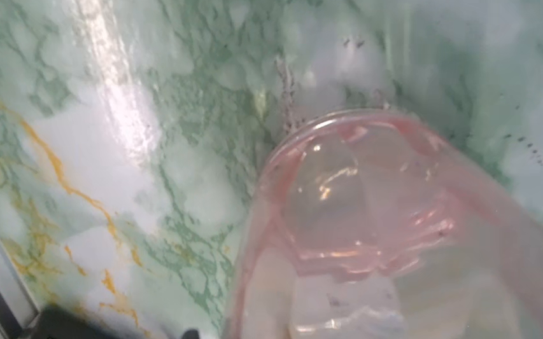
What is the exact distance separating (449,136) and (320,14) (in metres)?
0.05

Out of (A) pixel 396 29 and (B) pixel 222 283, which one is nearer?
(A) pixel 396 29

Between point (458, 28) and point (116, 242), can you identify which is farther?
point (116, 242)

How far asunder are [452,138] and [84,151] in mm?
108

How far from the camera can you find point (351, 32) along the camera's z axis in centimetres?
11.0

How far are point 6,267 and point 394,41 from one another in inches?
5.81

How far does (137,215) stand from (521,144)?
117 millimetres

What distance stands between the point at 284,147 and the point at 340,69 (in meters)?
0.03

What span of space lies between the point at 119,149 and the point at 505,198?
0.12 meters

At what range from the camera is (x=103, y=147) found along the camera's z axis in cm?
12.2

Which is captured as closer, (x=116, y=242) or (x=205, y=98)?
(x=205, y=98)

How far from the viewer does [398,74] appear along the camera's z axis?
4.64 inches

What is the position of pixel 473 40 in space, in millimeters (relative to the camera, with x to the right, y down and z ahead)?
(50, -32, 114)

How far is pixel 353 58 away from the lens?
114 millimetres

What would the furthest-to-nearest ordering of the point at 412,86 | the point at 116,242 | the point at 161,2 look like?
the point at 116,242, the point at 412,86, the point at 161,2

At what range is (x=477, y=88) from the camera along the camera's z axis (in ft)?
0.40

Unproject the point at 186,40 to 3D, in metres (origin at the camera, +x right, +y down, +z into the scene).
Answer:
(-0.022, -0.032, 0.106)

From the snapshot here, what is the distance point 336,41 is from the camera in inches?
4.35

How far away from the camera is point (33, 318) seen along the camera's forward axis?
166mm

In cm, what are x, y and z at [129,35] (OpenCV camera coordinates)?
(-3.6, -3.3, 10.3)

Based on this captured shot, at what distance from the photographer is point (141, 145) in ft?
0.40

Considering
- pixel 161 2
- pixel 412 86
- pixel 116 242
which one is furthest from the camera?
pixel 116 242

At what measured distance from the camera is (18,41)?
0.10m
